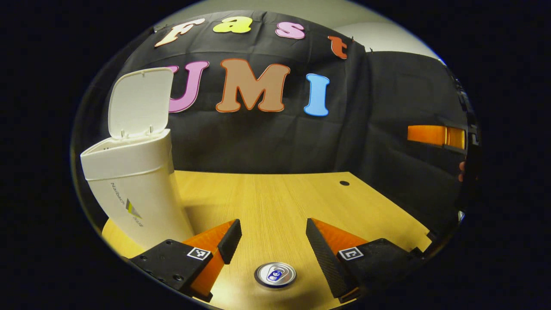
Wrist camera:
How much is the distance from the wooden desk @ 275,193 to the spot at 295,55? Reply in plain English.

The 3D distance between the wooden desk @ 275,193 and the spot at 295,55 comes to 76.0 cm.

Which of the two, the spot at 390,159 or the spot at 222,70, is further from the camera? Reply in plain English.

Of the spot at 390,159 and the spot at 222,70, the more distant from the viewpoint is the spot at 390,159.

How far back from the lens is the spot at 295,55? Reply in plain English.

Along the camera's viewing axis, the spot at 295,55 is 51.7 cm out.

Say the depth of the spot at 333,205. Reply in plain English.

The depth of the spot at 333,205 is 40.7 cm.

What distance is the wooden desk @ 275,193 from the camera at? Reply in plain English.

The wooden desk @ 275,193 sits 46.7 cm from the camera.

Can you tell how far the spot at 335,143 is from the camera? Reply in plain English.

The camera depth at the spot at 335,143 is 71.1 cm.

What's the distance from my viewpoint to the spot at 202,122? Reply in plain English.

Relative to the camera, the spot at 202,122 sits at a depth of 54.6 cm.

